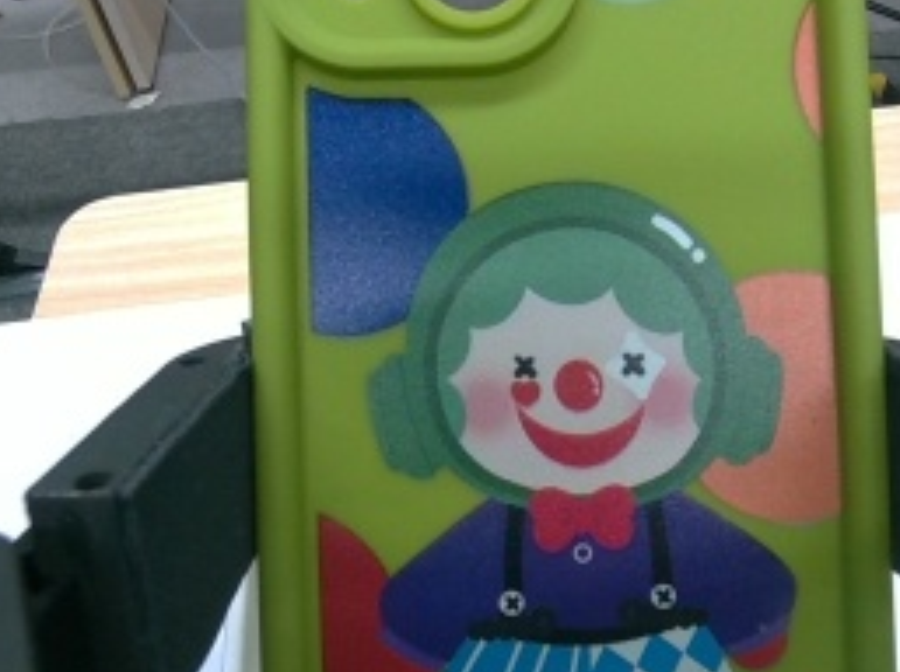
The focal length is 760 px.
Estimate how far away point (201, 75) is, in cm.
160.0
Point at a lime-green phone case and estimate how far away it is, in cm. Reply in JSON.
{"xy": [569, 334], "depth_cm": 8.7}
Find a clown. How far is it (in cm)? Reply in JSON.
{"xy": [579, 379], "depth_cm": 8.7}
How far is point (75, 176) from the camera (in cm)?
138.2
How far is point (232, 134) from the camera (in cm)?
146.8
